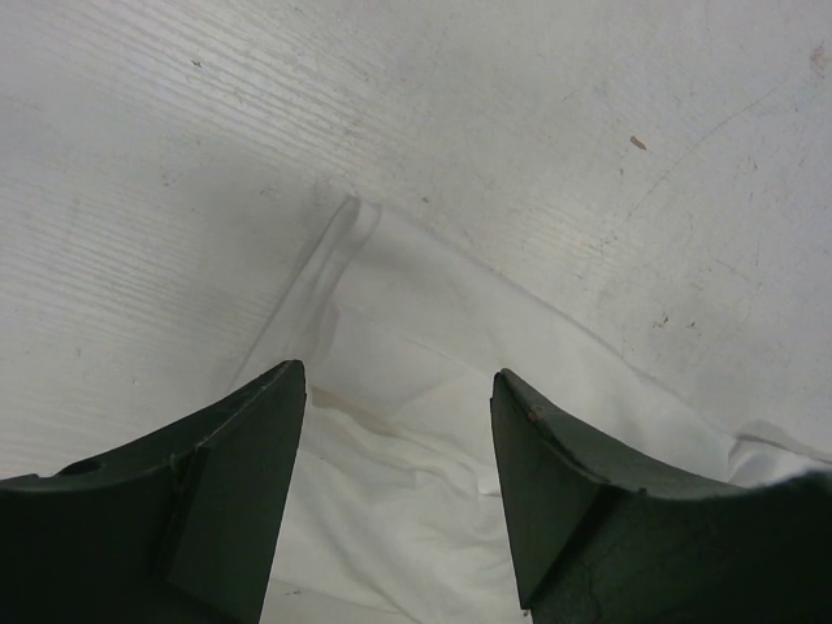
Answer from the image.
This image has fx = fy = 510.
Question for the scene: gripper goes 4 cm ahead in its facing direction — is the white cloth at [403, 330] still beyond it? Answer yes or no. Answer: yes
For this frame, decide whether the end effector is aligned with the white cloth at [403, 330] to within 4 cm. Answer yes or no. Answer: no
